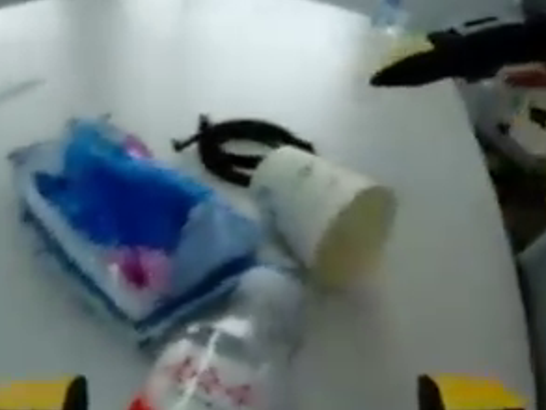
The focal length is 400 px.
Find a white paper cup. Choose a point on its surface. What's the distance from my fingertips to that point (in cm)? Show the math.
Where the fingertips would meet: at (243, 365), depth ~ 12.4 cm
White paper cup: at (332, 215), depth ~ 21.0 cm
Forward = object depth - fingertip depth = 21.0 - 12.4 = 8.6 cm
Right of the fingertips ~ 4.6 cm
Down from the fingertips ~ -4.9 cm
Total distance = sqrt(forward**2 + right**2 + down**2) = sqrt(8.6**2 + 4.6**2 + (-4.9)**2) = 10.9 cm
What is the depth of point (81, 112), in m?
0.38
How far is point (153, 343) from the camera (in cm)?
18.8
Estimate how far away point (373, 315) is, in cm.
23.1
